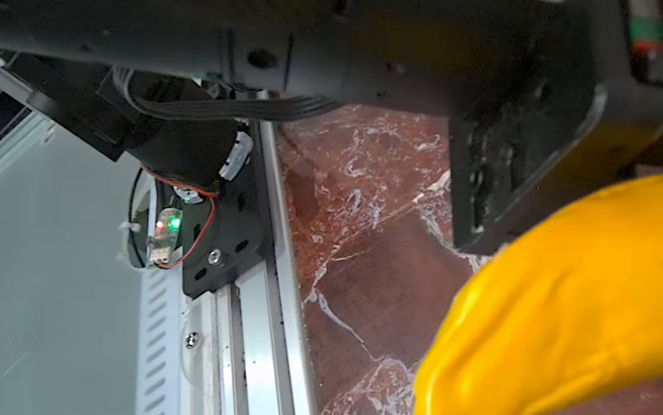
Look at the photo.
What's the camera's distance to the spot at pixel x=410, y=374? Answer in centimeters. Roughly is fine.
about 26 cm

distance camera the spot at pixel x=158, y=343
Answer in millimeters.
about 382 mm

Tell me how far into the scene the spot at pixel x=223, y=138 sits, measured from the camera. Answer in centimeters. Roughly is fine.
about 40 cm

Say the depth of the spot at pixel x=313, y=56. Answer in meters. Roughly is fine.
about 0.11 m

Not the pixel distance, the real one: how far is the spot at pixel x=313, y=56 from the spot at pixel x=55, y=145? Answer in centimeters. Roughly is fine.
about 63 cm

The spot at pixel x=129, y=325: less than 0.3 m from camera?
no

